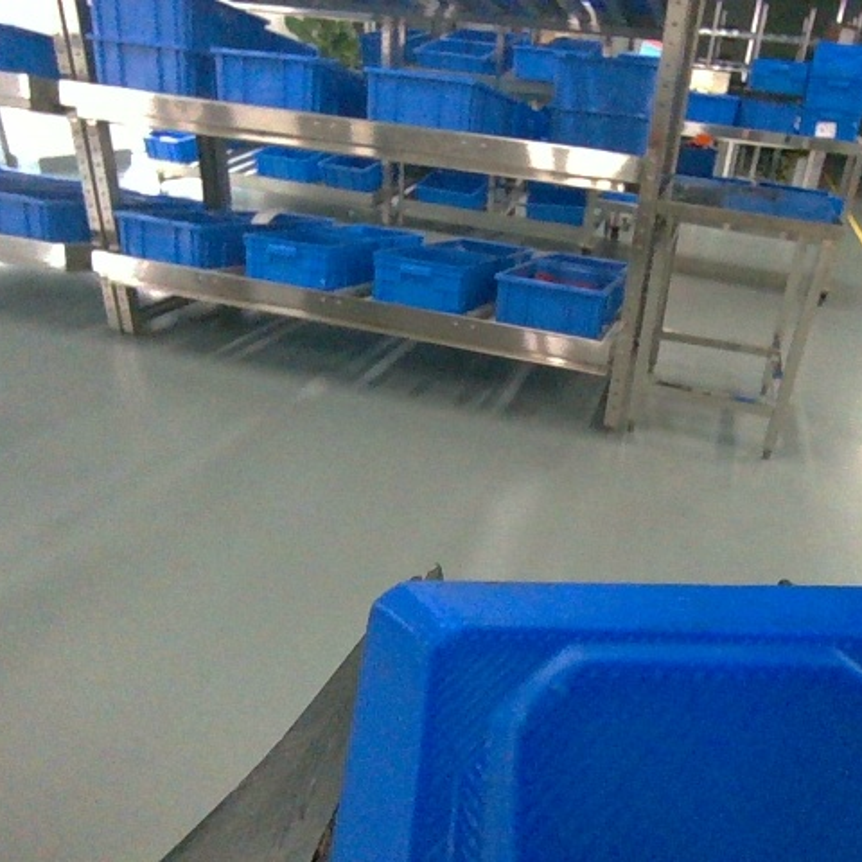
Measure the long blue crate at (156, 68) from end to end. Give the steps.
True size ~ 36.7 cm
Edge pixels: (95, 62), (213, 75)
Size in the image = sqrt((213 - 95)**2 + (75 - 62)**2) = 119 px
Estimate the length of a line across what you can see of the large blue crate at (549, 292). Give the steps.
True size ~ 39.0 cm
Edge pixels: (500, 286), (619, 301)
Size in the image = sqrt((619 - 500)**2 + (301 - 286)**2) = 120 px
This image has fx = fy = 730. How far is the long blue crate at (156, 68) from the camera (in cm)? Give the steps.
Distance = focal length * true size / size in the image = 730 * 36.7 / 119 = 225.1 cm
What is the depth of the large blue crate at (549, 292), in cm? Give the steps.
Distance = focal length * true size / size in the image = 730 * 39.0 / 120 = 237.2 cm
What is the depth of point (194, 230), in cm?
241.3
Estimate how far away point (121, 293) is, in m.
2.716
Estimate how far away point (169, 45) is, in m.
2.185
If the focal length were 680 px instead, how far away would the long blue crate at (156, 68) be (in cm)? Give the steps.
Distance = focal length * true size / size in the image = 680 * 36.7 / 119 = 209.7 cm
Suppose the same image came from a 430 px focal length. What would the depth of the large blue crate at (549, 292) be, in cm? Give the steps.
Distance = focal length * true size / size in the image = 430 * 39.0 / 120 = 139.8 cm
